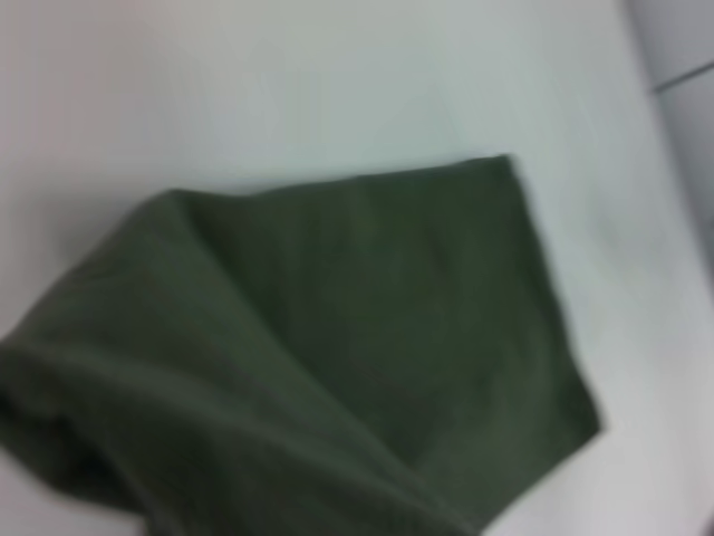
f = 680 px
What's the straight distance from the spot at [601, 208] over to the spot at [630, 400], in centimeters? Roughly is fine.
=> 19
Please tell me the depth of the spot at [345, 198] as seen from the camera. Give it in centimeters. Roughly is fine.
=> 39
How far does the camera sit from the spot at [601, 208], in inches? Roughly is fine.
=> 27
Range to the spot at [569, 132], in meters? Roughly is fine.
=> 0.67
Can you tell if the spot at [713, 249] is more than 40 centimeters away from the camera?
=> Yes.
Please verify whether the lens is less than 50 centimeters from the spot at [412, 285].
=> Yes.
